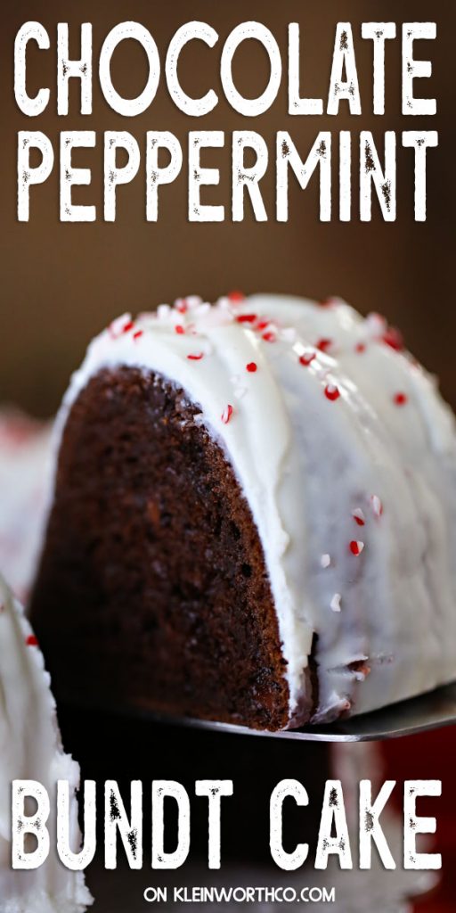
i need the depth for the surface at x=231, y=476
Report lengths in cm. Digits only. 32.1
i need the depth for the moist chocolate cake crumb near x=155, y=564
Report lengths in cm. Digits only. 35.2
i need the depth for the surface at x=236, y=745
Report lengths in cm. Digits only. 35.6
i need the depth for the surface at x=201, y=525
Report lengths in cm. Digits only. 33.4
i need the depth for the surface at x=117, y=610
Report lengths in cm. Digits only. 36.5
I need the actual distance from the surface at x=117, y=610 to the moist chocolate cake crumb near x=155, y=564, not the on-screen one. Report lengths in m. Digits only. 0.020
